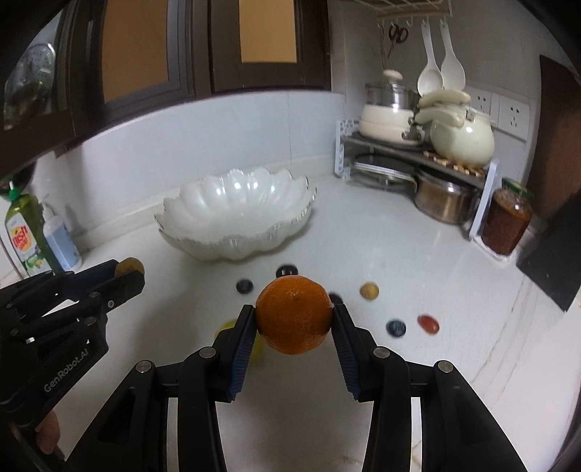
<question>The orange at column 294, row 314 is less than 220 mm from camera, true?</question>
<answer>Yes.</answer>
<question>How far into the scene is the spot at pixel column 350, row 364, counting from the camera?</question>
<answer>7.6 cm.</answer>
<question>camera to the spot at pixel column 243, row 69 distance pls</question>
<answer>42.1 cm.</answer>
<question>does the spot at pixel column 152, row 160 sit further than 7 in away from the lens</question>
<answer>Yes.</answer>
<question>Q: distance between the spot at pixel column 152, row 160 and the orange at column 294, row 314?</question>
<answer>48.4 cm.</answer>
